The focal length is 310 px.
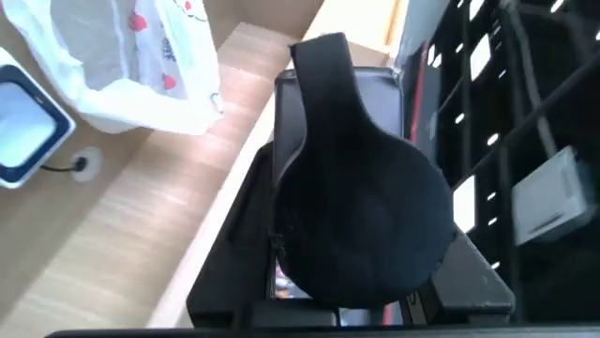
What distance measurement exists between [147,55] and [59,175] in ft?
0.745

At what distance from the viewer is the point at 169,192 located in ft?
1.787

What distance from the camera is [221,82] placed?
0.710 metres

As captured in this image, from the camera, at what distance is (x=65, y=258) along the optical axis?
45.4 cm

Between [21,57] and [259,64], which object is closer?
[21,57]

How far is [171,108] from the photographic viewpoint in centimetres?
51.2

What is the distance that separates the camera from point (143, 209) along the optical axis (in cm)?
51.8

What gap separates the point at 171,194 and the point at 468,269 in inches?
21.34

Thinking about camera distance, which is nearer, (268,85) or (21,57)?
(21,57)

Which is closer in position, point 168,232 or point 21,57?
point 21,57

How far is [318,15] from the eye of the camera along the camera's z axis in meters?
0.654

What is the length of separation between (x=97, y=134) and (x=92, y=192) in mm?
99

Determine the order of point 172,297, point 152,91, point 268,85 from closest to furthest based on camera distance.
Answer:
point 172,297
point 152,91
point 268,85

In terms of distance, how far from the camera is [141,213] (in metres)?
0.513

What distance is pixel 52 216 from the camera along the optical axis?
0.474 m

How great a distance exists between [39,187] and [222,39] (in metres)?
0.532

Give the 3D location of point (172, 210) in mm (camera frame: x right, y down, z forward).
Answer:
(-218, 74, 531)

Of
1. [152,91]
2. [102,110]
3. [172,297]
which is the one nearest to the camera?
[172,297]

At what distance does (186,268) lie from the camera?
32.8 cm

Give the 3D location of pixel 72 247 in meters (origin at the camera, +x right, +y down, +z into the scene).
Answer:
(-0.345, 0.121, 0.465)

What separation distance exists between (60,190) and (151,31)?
0.282 m

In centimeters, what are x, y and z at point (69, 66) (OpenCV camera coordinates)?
(-25.5, -11.3, 33.9)

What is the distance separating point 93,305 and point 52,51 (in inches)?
13.36
